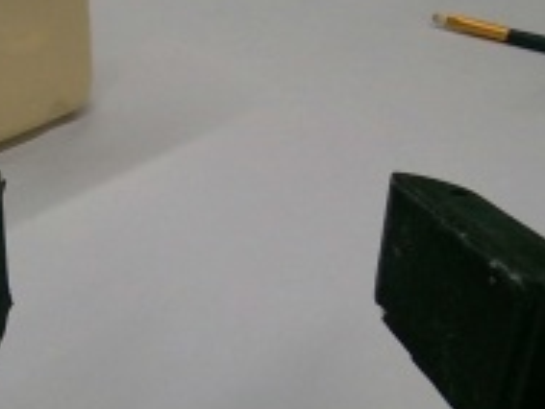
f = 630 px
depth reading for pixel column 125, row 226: 237 millimetres
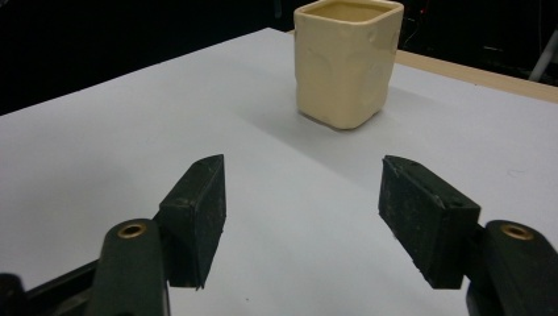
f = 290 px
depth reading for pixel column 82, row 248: 208 millimetres
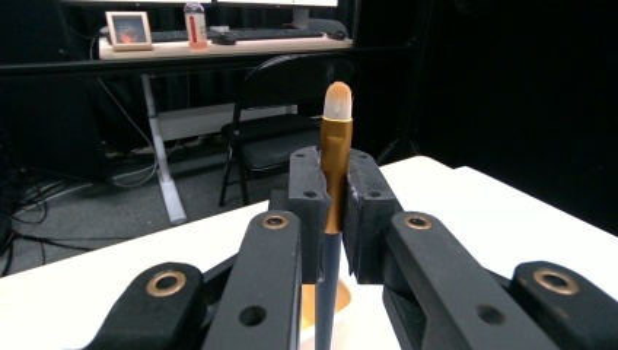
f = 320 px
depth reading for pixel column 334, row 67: 1075 millimetres
